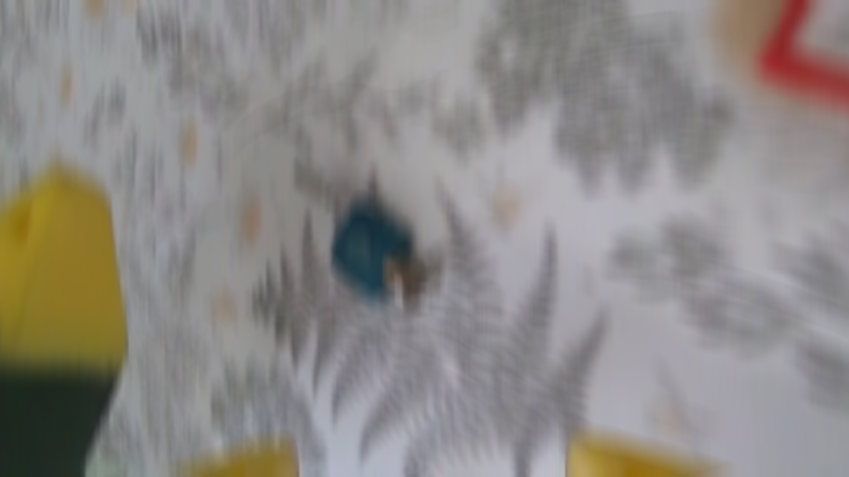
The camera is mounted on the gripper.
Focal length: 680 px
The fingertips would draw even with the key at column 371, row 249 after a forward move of 13.0 centimeters.
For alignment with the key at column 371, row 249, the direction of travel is left.
